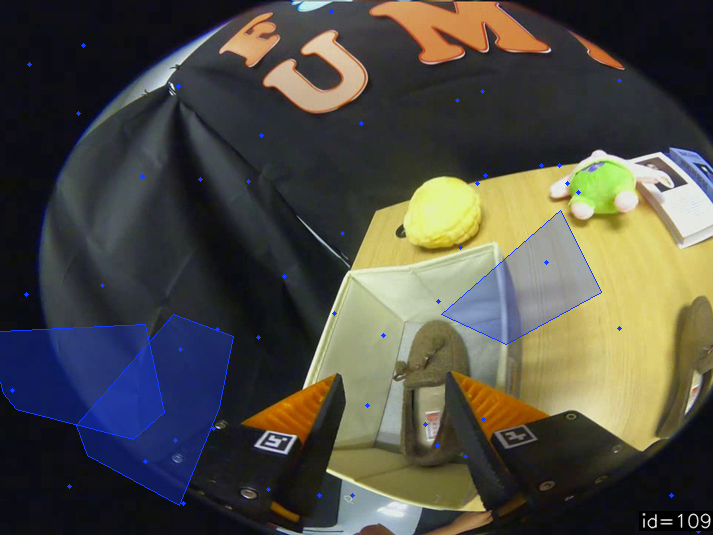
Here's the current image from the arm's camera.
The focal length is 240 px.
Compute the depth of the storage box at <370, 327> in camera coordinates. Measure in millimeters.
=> roughly 316 mm
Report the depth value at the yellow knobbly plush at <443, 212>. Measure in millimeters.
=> roughly 401 mm
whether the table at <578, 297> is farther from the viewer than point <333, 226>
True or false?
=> false
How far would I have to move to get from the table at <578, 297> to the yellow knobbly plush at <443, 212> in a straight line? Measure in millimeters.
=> roughly 280 mm
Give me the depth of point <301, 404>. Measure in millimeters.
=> roughly 103 mm
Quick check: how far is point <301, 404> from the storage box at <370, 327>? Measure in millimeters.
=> roughly 219 mm
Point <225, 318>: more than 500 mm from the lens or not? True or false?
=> true
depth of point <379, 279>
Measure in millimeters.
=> roughly 287 mm
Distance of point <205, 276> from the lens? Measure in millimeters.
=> roughly 679 mm
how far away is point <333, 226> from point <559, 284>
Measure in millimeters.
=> roughly 852 mm
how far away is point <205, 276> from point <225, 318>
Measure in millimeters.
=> roughly 165 mm
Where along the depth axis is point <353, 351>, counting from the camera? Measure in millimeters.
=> roughly 285 mm
